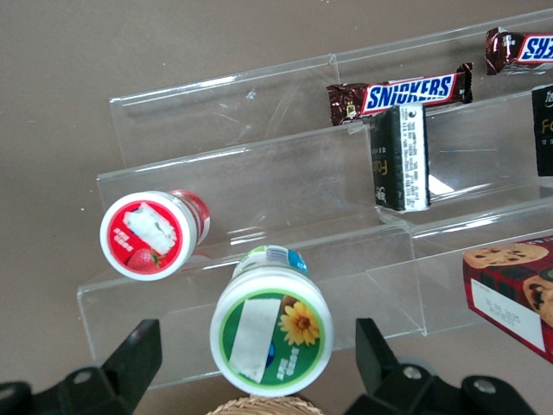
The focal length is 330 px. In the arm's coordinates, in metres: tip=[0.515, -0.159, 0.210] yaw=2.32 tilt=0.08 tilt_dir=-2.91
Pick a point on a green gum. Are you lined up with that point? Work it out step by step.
Green gum: at (272, 330)
Spot straight below the gripper: (259, 322)
Gap right in the picture ≈ 0.006 m
Gap up in the picture ≈ 0.001 m
Picture right, in the arm's axes = (cos(yaw), sin(yaw)) = (cos(2.32), sin(2.32)) = (-0.681, 0.732)
Picture up, in the arm's axes = (-sin(yaw), cos(yaw)) = (-0.732, -0.681)
Move = gap right × picture right + gap up × picture up = 0.006 × (-0.681, 0.732) + 0.001 × (-0.732, -0.681) = (-0.005, 0.004) m
Target = tip + move = (0.515, -0.159) + (-0.005, 0.004) = (0.510, -0.155) m
Distance to move = √((-0.005)² + 0.004²) = 0.006 m
Lined up (within 0.02 m)? 0.006 < 0.02, so yes
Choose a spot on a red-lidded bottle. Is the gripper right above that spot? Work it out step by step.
Red-lidded bottle: at (151, 232)
Spot straight below the gripper: (259, 322)
Gap right in the picture ≈ -0.065 m
Gap up in the picture ≈ 0.037 m
Picture right, in the arm's axes = (cos(yaw), sin(yaw)) = (cos(2.32), sin(2.32)) = (-0.681, 0.732)
Picture up, in the arm's axes = (-sin(yaw), cos(yaw)) = (-0.732, -0.681)
Move = gap right × picture right + gap up × picture up = -0.065 × (-0.681, 0.732) + 0.037 × (-0.732, -0.681) = (0.017, -0.073) m
Target = tip + move = (0.515, -0.159) + (0.017, -0.073) = (0.532, -0.232) m
Distance to move = √(0.017² + (-0.073)²) = 0.075 m
Lined up (within 0.02 m)? 0.075 ≥ 0.02, so no
